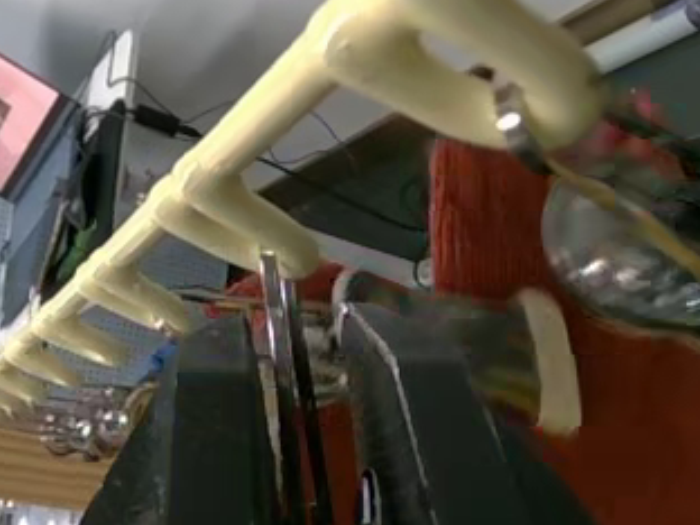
- camera to point (194, 398) distance pls
Answer in centimeters.
- Around 7.5 cm.
- Point (39, 160) further away than point (95, 131)? Reply YES or NO.
- YES.
- In this picture, how far from the camera is point (247, 452) in centimeters?
- Around 7.0 cm.
- Is point (398, 508) or is point (102, 191) the farther one from the camera?
- Point (102, 191).
- Report the depth value at point (32, 81). Answer in centimeters.
- Around 126.6 cm.
